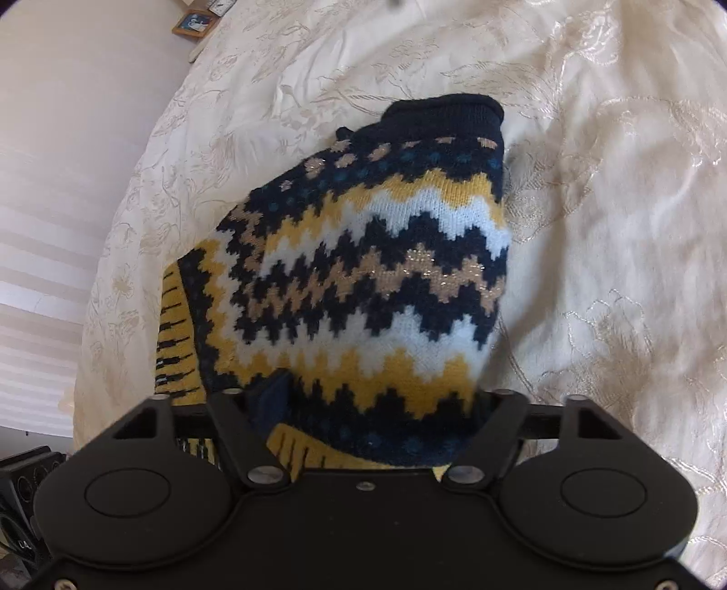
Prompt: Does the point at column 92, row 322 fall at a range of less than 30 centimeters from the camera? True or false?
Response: False

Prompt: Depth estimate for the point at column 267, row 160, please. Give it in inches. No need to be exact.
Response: 9 inches

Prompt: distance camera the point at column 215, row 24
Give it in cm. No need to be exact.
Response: 107 centimeters

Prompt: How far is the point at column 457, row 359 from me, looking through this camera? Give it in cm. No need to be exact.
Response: 10 centimeters

